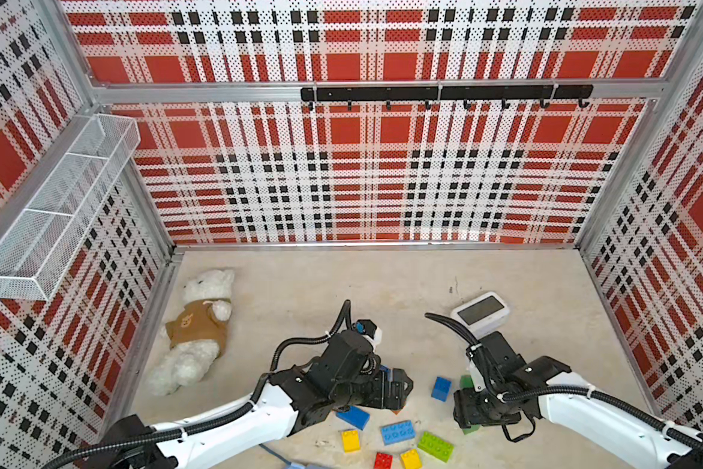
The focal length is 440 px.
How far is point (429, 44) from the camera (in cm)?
86.0
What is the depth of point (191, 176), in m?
1.102
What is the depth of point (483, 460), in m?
0.864
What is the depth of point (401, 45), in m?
0.859
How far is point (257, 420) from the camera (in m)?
0.535
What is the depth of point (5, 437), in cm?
70.4
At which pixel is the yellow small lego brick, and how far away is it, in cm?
(410, 459), 84.8 cm
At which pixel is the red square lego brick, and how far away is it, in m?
(383, 463), 0.821 m
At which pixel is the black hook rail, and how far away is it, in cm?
(543, 94), 90.3 cm
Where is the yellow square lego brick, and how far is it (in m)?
(351, 439), 0.867 m
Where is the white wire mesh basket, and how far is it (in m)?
(27, 263), 0.694 m
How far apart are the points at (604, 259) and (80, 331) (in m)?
1.278
